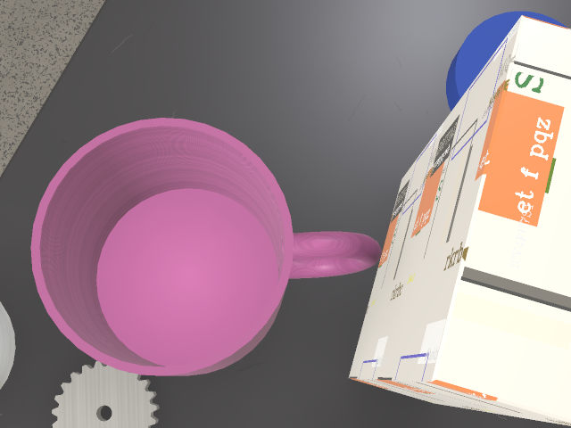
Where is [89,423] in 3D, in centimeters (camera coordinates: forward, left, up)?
(34.8, 8.5, -9.1)

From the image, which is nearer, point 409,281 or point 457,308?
point 457,308

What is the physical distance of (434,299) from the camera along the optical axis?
214 millimetres

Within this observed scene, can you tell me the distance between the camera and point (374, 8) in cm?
40.1

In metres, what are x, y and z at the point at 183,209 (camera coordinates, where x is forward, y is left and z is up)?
(0.373, 0.048, 0.002)

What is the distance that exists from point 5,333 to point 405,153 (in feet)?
0.650

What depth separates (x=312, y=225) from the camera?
1.240 feet

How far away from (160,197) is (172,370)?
0.127 meters

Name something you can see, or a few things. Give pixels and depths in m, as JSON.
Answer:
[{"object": "mug", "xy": [174, 249], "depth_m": 0.369}]

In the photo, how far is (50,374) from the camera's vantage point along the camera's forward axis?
0.361 metres

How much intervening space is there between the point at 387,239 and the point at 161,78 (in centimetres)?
13.4

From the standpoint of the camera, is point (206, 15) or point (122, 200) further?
point (206, 15)

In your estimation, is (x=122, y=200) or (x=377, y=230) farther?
(x=377, y=230)

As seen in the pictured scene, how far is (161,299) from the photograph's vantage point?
1.197ft

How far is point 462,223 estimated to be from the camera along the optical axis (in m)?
0.206

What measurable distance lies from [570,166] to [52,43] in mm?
960

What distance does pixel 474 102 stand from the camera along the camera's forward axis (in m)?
0.242

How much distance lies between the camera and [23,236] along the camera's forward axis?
1.222ft
